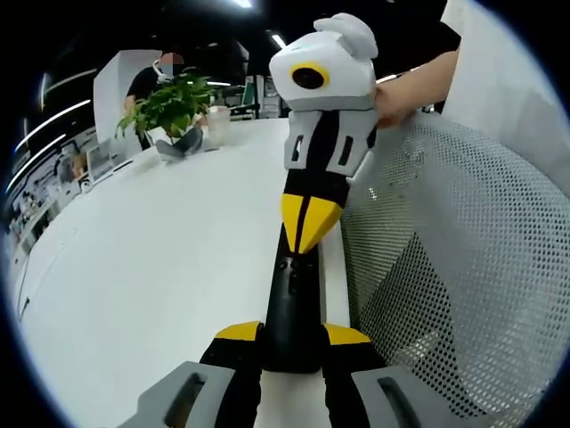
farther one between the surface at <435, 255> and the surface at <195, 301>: The surface at <195, 301>
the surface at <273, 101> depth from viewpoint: 175.4 inches
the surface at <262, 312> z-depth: 5.3 inches
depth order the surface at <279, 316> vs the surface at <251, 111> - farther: The surface at <251, 111>
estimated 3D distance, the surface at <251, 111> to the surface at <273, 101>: 155.8 inches
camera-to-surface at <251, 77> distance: 51.1 inches
